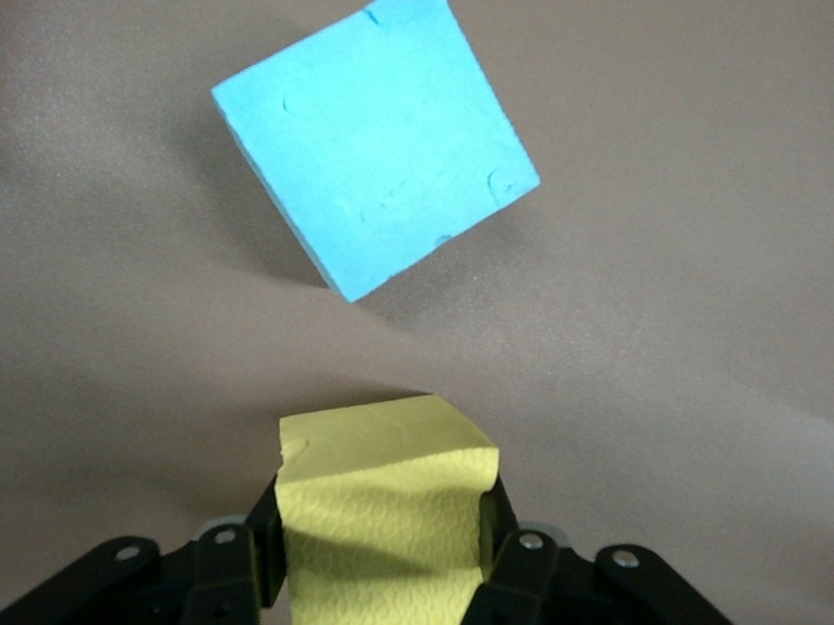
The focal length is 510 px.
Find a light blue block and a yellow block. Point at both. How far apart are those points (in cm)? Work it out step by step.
Light blue block: at (372, 126), depth ≈ 12.1 cm
Yellow block: at (381, 485), depth ≈ 12.9 cm
Difference in the image plane ≈ 8.9 cm
Depth difference = 12.9 - 12.1 = 0.8 cm
Total distance = sqrt(difference in the image plane^2 + depth difference^2) = sqrt(8.9^2 + 0.8^2) = 8.9 cm
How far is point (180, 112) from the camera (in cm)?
16.3
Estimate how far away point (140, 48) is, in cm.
15.9
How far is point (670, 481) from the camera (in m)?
0.226
